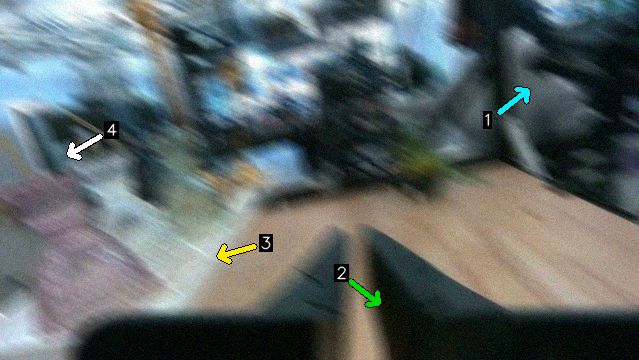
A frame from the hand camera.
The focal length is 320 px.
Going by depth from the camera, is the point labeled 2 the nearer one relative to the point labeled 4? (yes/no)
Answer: Yes.
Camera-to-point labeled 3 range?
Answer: 26.1 centimetres.
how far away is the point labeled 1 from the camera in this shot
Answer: 78.8 centimetres.
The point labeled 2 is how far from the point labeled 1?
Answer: 89.5 centimetres.
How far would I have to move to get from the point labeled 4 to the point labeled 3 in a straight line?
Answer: 476.0 centimetres.
